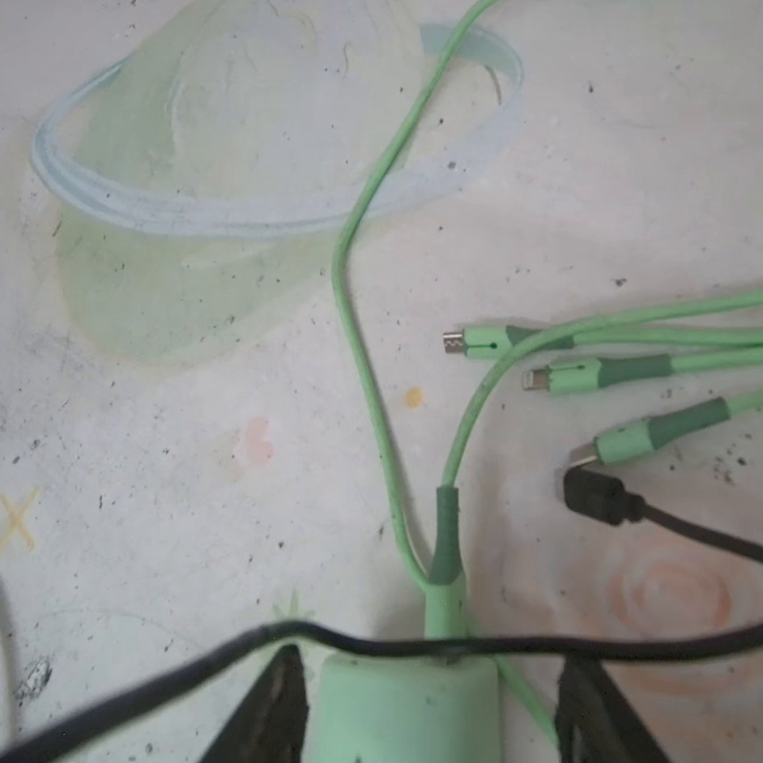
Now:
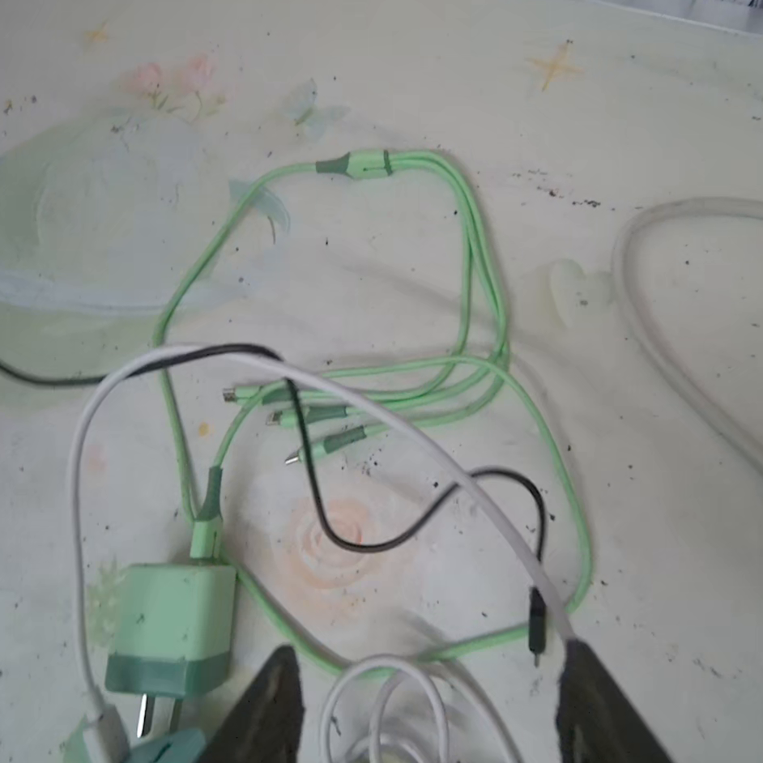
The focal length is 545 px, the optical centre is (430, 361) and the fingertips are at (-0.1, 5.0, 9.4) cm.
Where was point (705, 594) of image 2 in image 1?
out of view
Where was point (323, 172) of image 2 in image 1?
out of view
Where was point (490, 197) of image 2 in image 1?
out of view
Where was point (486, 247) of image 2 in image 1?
out of view
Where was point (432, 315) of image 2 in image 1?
out of view
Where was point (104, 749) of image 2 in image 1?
out of view
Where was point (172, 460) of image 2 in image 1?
[370, 446]
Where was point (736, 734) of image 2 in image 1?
out of view
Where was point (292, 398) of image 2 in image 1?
[565, 344]
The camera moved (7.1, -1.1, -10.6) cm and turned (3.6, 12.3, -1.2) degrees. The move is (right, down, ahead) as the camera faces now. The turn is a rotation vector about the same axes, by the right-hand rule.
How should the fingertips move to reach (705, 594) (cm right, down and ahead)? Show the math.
Same point in image 1: out of view, so can't triangulate
Depth by eye ≈ 21.2 cm
Right of the camera ≈ 10.7 cm
Down from the camera ≈ 8.5 cm
From the fingertips = (right, down, depth) - fingertips = (10.7, 8.5, 21.2) - (-0.1, 5.0, 9.4) = (10.8, 3.5, 11.8) cm
Is that point where the fingertips would close? no
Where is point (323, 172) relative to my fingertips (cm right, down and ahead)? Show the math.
Same point in image 1: out of view, so can't triangulate
Depth by eye ≈ 30.7 cm
Right of the camera ≈ -6.0 cm
Down from the camera ≈ -10.0 cm
From the fingertips = (right, down, depth) - fingertips = (-6.0, -10.0, 30.7) - (-0.1, 5.0, 9.4) = (-5.9, -15.0, 21.3) cm
Is that point where the fingertips would close? no
